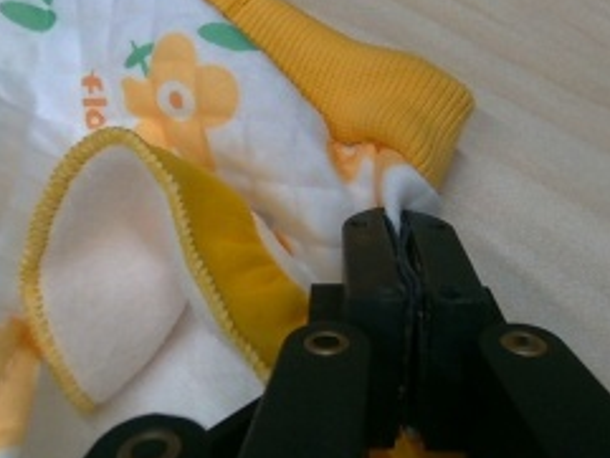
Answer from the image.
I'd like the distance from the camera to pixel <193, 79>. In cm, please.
About 10.7 centimetres.

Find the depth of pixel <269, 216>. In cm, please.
About 9.3 centimetres.

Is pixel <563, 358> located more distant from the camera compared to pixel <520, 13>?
No.

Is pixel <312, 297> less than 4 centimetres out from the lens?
No.

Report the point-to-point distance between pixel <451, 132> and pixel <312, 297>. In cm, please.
About 3.9 centimetres.

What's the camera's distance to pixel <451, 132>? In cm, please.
About 9.5 centimetres.

